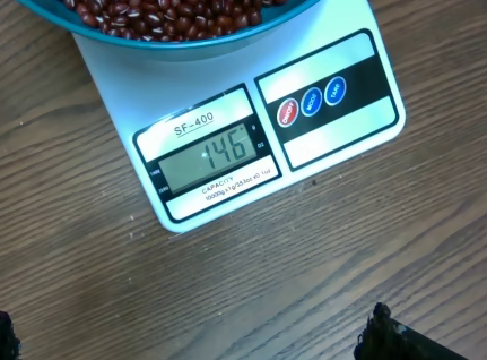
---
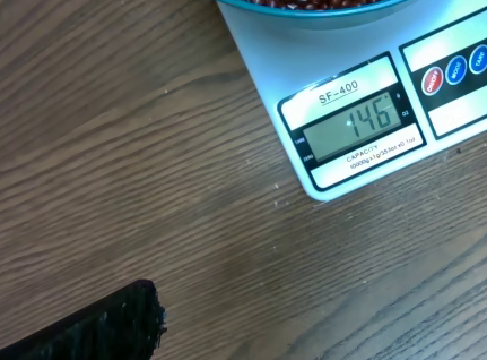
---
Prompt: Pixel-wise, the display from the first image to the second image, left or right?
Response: Right.

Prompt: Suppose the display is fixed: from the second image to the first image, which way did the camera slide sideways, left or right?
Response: Right.

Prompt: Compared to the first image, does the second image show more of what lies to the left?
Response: Yes.

